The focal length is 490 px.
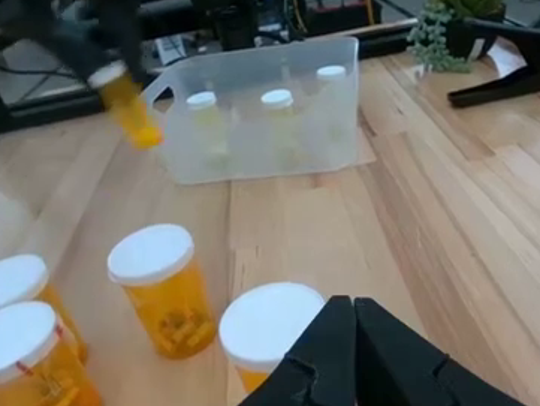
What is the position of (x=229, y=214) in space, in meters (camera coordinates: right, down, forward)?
(-0.033, 0.011, 0.407)

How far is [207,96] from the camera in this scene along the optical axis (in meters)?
0.451

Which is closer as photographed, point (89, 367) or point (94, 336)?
point (89, 367)

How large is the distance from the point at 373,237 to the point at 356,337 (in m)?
0.266

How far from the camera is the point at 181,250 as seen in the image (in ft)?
0.844

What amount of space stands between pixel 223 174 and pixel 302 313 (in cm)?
27.5

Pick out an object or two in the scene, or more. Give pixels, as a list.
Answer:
- clear bin (262, 110)

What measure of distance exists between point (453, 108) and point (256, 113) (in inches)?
8.59

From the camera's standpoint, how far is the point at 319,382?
65 millimetres

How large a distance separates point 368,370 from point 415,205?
29.9 cm

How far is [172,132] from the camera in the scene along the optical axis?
43.6cm

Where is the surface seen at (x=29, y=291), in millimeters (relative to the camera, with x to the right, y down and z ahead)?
(-124, 46, 259)

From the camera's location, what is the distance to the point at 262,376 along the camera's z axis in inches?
7.29

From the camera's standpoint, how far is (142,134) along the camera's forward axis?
0.393m

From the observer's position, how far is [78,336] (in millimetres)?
310

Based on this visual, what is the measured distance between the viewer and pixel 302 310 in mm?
198

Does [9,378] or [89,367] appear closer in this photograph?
[9,378]

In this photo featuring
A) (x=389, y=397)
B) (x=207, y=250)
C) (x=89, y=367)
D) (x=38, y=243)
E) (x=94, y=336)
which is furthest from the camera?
(x=38, y=243)
